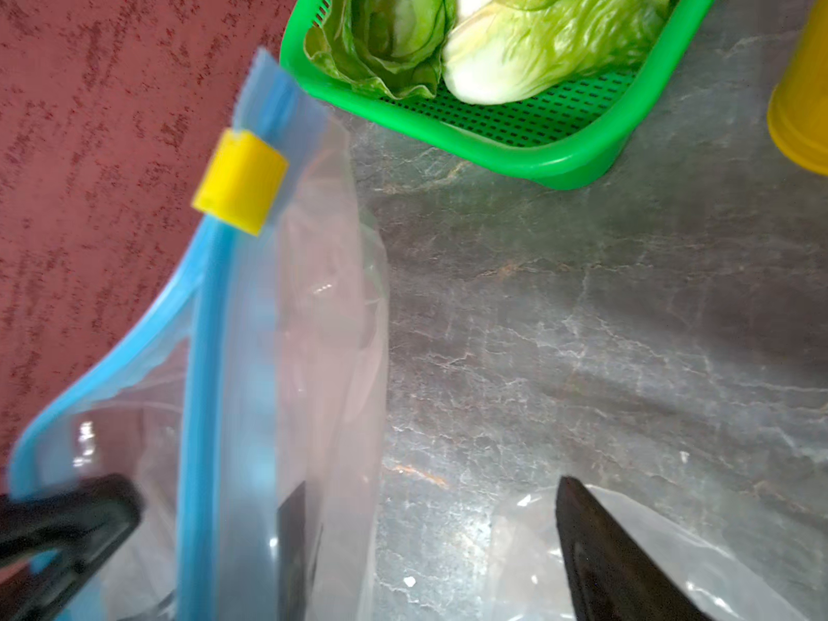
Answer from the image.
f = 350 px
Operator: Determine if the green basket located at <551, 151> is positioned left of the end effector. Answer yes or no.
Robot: no
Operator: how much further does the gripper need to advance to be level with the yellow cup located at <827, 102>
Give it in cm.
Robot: Around 13.0 centimeters forward.
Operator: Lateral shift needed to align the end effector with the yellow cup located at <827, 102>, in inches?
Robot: It's 7.5 inches right.
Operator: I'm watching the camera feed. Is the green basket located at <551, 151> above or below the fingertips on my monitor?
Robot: In the photo, the green basket located at <551, 151> is above the fingertips.
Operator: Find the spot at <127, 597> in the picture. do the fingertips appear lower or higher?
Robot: In the picture, the fingertips appear higher than the spot at <127, 597>.
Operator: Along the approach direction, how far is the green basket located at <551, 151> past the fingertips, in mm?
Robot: Roughly 137 millimeters ahead of the tips.
